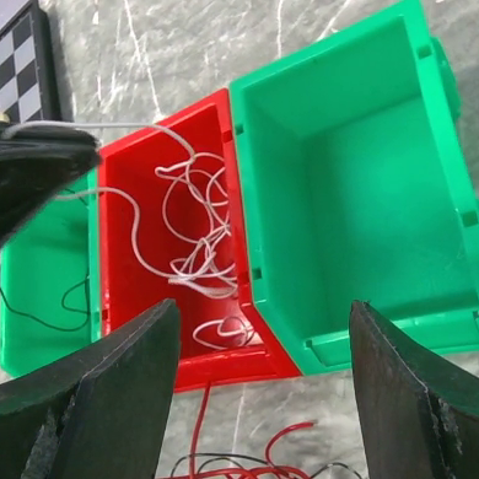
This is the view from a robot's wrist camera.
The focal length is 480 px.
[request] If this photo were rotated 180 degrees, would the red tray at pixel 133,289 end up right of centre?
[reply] Yes.
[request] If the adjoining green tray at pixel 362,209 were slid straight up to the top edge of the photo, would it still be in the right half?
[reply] Yes.
